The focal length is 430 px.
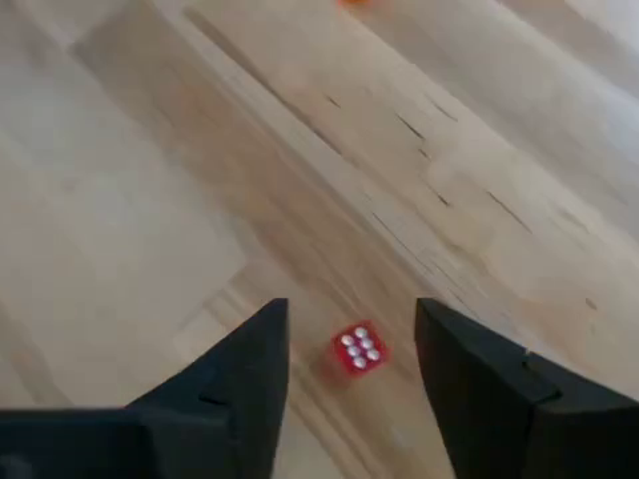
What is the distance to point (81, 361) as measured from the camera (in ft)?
0.479

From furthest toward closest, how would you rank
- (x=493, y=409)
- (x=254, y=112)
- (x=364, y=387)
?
(x=254, y=112), (x=364, y=387), (x=493, y=409)

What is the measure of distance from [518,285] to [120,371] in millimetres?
137

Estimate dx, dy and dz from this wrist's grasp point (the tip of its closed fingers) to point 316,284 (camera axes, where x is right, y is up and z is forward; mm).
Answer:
(-11, 3, 39)

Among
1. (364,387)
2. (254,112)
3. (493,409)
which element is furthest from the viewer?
(254,112)

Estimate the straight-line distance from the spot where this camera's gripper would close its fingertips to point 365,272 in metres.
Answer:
0.040

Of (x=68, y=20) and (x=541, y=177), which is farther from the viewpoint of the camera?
(x=68, y=20)

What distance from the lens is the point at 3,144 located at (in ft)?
0.550

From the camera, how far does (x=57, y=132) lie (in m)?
0.168

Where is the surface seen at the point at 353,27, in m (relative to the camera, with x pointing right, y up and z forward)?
(0.014, 0.085, 0.171)

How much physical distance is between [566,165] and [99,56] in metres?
0.186

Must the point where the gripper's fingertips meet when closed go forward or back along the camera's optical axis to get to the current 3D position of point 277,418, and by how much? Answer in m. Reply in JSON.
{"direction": "back", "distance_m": 0.021}

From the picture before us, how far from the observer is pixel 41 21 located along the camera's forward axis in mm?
181

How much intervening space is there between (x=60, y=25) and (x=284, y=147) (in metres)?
0.113

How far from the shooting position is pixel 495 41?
0.166 m

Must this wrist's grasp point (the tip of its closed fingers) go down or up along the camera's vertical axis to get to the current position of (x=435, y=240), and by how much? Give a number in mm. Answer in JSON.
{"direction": "up", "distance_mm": 18}

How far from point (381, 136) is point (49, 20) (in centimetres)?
14.9

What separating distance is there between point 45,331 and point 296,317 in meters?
0.088

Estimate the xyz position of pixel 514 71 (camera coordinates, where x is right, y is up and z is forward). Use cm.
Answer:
(7.4, 6.4, 16.3)

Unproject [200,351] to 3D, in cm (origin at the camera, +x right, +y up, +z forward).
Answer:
(-4.0, -3.8, 14.5)

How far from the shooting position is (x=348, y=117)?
162mm

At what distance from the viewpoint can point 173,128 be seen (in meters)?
0.165

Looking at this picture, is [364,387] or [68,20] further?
[68,20]

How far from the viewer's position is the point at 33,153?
0.166m

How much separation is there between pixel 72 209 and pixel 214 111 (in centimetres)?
6.5

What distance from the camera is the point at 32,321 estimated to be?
150 mm

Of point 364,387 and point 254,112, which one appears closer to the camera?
point 364,387
